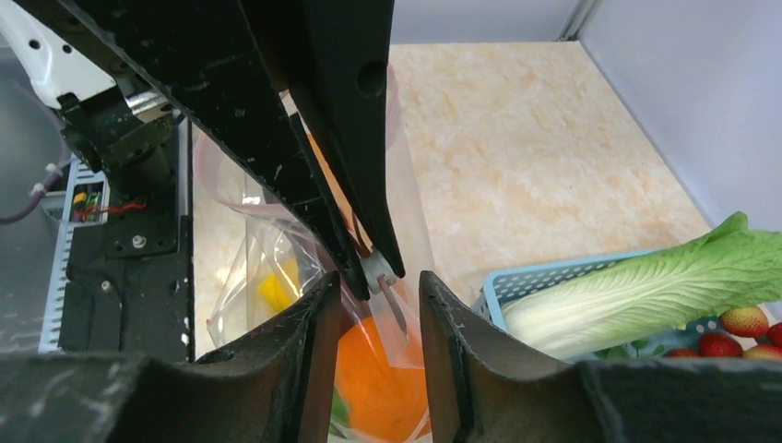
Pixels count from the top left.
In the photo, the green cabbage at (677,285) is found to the right of the gripper.
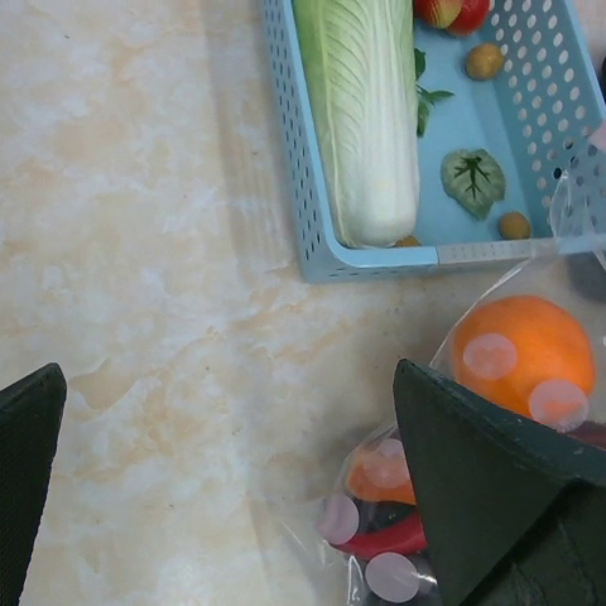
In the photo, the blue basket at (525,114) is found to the right of the gripper.
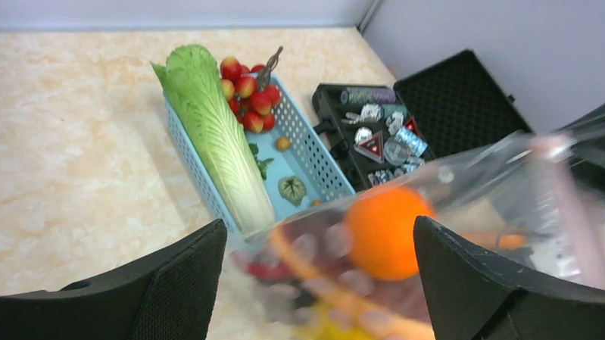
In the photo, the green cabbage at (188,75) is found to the left of the gripper.
